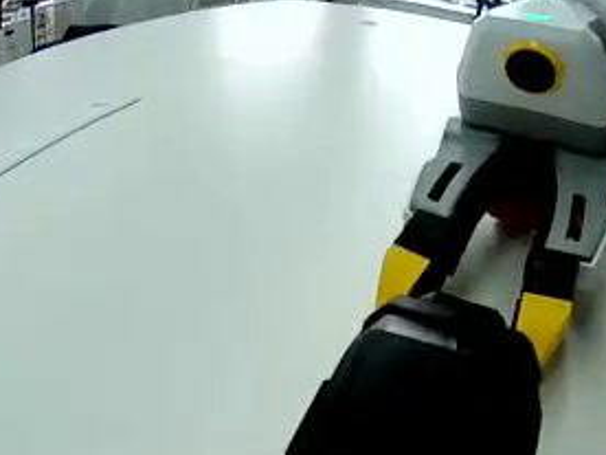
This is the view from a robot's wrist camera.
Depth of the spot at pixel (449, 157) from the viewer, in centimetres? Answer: 21.9 cm
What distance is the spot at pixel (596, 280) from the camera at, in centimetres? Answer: 24.8 cm
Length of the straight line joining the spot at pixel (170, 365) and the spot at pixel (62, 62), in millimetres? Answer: 798 mm
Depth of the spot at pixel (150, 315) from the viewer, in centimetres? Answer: 20.9 cm
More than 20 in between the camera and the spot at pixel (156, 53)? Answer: Yes
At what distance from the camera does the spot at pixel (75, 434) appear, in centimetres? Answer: 15.3 cm
